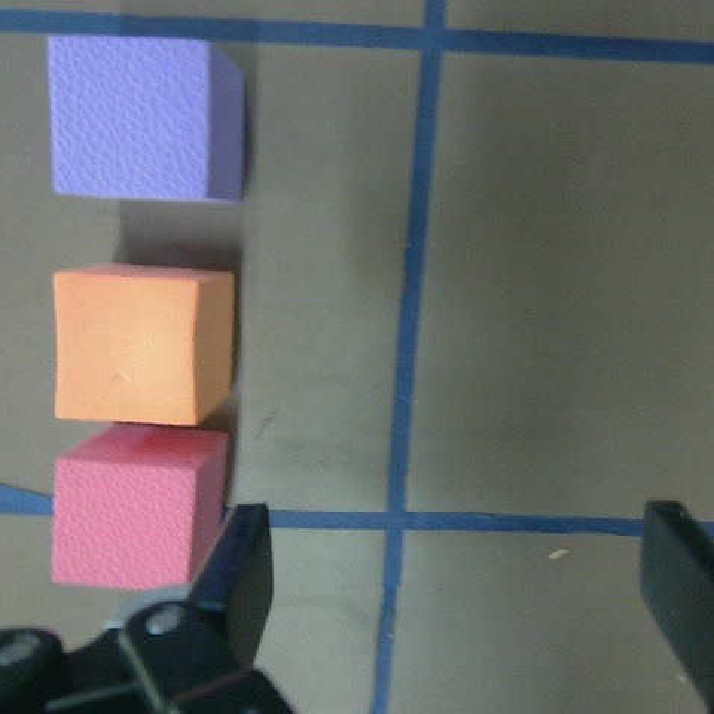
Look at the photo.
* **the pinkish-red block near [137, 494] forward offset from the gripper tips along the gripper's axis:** 131 millimetres
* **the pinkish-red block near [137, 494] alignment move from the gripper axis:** 130 millimetres to the left and 50 millimetres down
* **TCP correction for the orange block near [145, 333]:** 120 millimetres to the left and 21 millimetres up
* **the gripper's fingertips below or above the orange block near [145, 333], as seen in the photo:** below
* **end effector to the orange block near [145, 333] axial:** 127 millimetres
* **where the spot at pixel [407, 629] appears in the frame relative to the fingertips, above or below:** below
